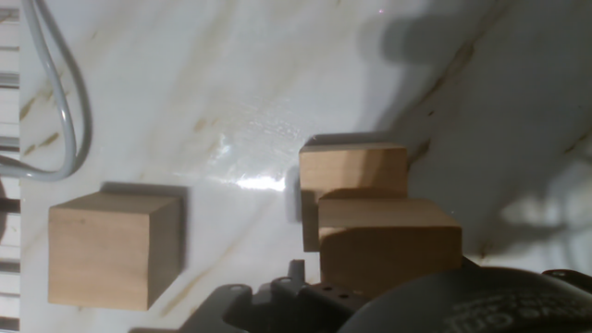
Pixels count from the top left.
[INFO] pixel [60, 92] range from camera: 28 cm
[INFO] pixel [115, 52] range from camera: 29 cm
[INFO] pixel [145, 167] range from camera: 30 cm
